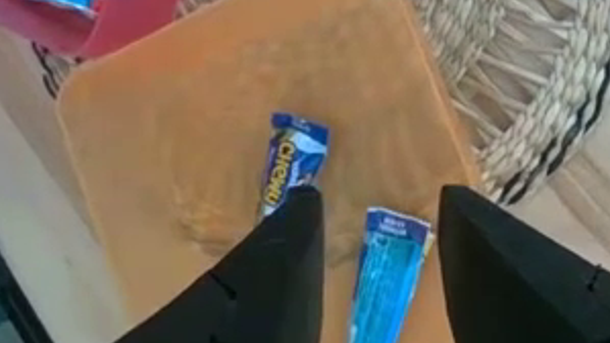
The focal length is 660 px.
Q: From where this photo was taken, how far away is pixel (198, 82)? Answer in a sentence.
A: The distance between the lens and pixel (198, 82) is 386 mm.
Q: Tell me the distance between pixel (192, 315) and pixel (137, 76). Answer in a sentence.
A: The estimated distance from pixel (137, 76) to pixel (192, 315) is 291 mm.
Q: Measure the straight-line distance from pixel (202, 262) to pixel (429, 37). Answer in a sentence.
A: The vector from pixel (202, 262) to pixel (429, 37) has a length of 183 mm.
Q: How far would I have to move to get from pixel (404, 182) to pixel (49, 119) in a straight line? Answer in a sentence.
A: Taking depth into account, pixel (404, 182) and pixel (49, 119) are 238 mm apart.
